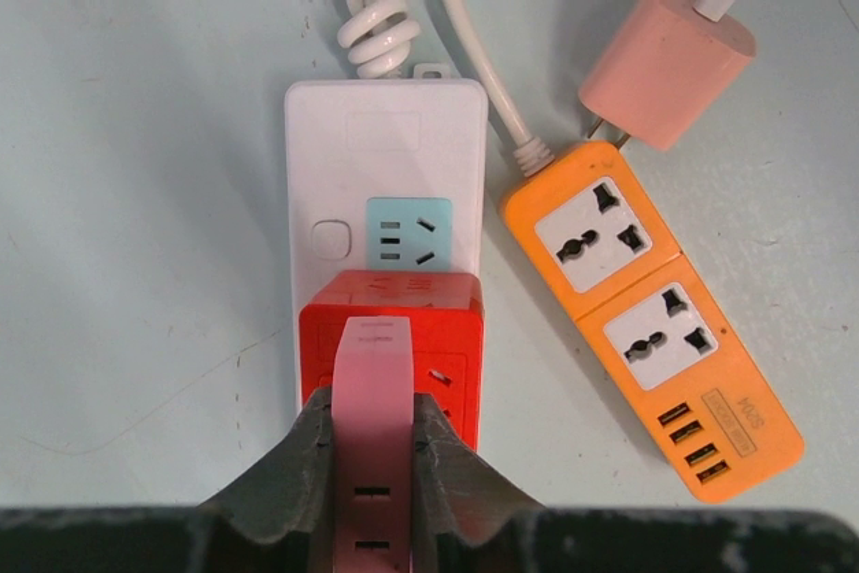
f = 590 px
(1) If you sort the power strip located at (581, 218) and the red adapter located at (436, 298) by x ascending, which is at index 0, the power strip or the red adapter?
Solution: The red adapter
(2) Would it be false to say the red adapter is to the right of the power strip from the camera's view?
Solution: Yes
